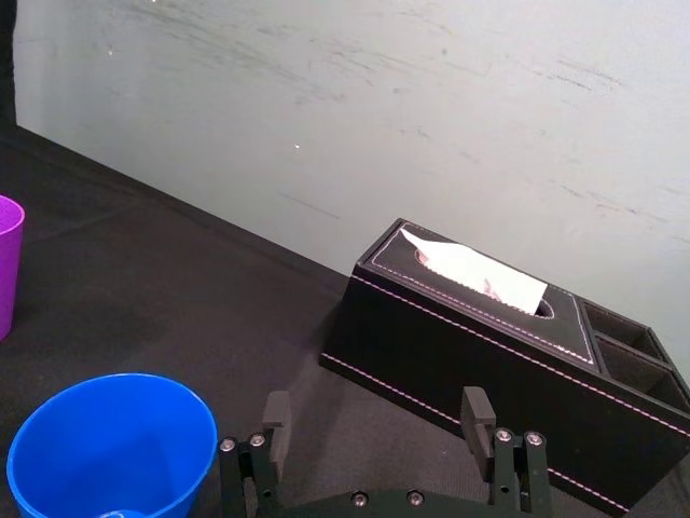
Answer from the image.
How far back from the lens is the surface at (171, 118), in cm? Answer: 77.8
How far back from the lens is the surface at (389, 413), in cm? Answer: 31.4
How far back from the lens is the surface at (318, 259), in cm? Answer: 77.8
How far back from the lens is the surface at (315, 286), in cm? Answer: 43.3
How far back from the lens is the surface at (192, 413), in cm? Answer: 17.0
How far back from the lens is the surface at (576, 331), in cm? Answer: 30.8
